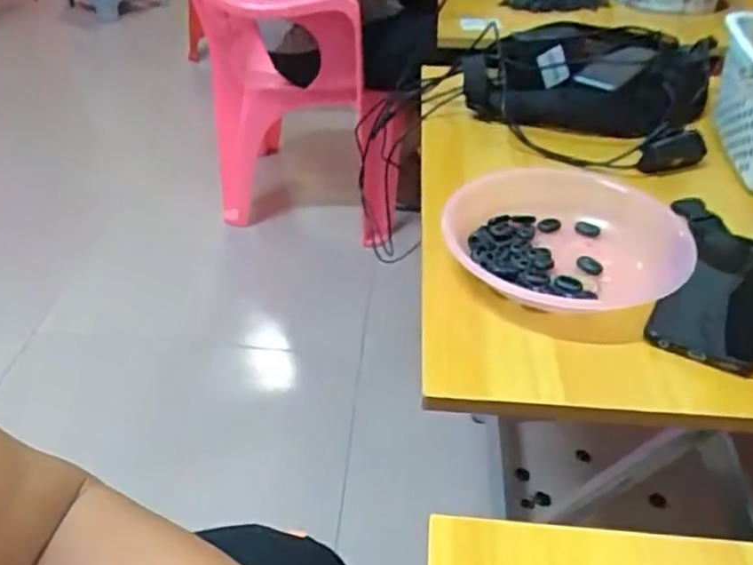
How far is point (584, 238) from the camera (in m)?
0.554
